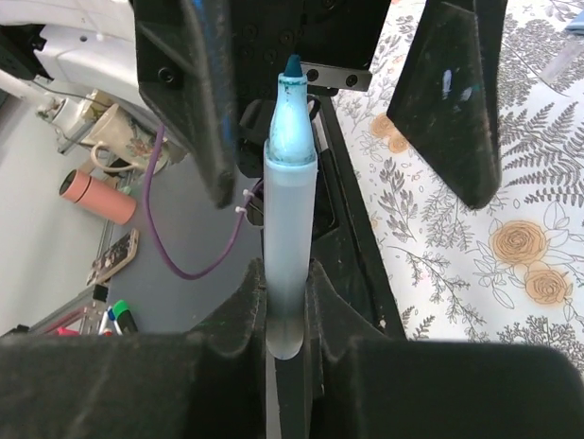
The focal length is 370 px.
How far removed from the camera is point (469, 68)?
12.4 cm

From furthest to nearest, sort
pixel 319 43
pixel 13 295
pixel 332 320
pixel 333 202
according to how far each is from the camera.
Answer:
1. pixel 13 295
2. pixel 333 202
3. pixel 319 43
4. pixel 332 320

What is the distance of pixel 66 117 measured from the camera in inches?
46.63

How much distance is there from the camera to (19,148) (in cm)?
230.5

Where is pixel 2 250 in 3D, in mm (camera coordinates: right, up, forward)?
(-1547, -164, 1964)

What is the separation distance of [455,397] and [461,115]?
11.7cm

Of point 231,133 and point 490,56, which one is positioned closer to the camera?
point 231,133

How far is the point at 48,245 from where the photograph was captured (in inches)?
85.47

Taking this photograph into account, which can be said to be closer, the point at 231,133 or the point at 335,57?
the point at 231,133

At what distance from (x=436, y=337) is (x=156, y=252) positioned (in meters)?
0.504

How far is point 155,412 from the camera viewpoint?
1.25 inches

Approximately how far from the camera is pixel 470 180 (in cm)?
12.3

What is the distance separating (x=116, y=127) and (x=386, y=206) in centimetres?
57.0

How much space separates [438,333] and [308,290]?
240 mm

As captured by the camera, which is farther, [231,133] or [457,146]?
[457,146]

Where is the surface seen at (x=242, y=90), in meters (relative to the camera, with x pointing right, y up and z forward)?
(-0.021, 0.055, 0.158)

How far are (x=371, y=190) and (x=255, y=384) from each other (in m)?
0.363

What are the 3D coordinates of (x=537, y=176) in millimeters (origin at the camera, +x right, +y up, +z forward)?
(210, 37, 314)

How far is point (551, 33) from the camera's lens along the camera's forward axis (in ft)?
1.210

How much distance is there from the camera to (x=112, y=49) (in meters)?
0.367

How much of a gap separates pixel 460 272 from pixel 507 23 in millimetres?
294

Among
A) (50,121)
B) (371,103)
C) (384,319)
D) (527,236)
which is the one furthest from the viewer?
(50,121)

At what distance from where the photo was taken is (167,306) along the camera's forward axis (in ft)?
1.845
